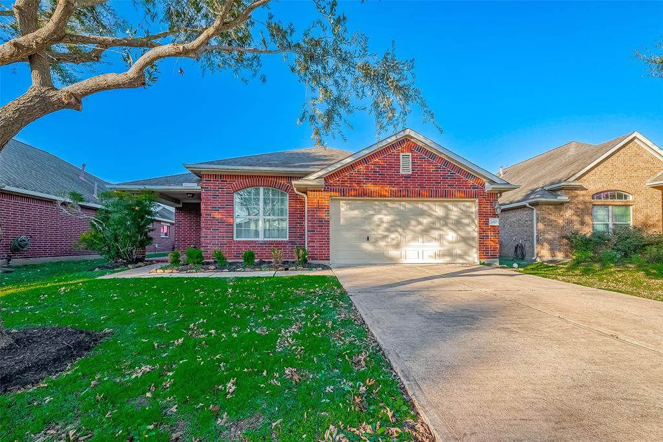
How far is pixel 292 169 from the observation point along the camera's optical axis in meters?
10.3

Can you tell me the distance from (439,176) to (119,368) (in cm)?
960

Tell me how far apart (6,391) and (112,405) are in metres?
0.99

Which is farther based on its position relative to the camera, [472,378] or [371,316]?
[371,316]

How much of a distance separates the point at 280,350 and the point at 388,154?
8129mm

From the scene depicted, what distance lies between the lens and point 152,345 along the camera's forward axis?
324 cm

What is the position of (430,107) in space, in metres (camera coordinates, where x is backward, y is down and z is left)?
(-6.69, -2.55, -2.21)

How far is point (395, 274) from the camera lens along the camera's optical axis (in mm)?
7797

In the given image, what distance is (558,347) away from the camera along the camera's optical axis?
3.05 metres

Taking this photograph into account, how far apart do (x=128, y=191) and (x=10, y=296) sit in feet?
18.7

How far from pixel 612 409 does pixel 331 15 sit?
267 inches

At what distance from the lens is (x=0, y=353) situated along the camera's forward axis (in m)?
2.94

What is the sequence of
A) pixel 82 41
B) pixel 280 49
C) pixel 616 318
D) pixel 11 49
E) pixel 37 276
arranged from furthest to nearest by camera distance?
pixel 37 276
pixel 280 49
pixel 82 41
pixel 616 318
pixel 11 49

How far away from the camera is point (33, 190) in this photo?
11.4 m

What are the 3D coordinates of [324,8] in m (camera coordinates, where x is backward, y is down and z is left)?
(-5.82, -4.15, 0.13)

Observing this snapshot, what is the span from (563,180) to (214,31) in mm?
13751

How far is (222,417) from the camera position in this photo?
206 cm

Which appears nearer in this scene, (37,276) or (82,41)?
(82,41)

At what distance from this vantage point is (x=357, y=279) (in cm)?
697

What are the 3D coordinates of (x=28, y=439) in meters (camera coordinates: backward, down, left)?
(-1.91, 1.40, 1.94)

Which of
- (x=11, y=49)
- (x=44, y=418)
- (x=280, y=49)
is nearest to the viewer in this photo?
(x=44, y=418)

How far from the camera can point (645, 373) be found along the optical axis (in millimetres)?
2514

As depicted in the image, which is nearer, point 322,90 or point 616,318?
point 616,318
